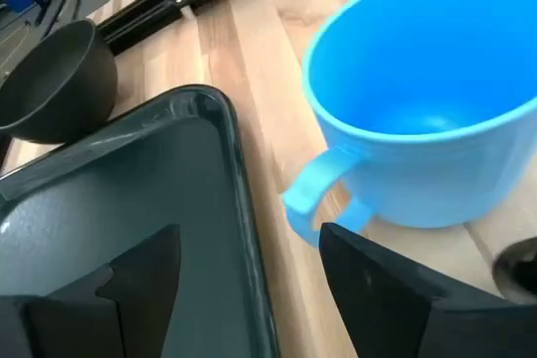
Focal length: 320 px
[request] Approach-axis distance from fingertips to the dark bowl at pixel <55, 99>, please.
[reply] 19.3 centimetres
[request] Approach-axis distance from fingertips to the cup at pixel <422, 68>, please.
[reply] 7.5 centimetres
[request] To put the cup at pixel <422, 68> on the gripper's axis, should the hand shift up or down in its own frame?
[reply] up
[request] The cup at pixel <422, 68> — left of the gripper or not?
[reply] no
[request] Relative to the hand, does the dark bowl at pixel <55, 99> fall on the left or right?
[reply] left
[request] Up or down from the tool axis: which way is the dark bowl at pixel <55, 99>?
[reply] up
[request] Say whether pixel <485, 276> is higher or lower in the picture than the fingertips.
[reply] lower
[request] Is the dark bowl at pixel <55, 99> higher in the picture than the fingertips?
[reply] yes
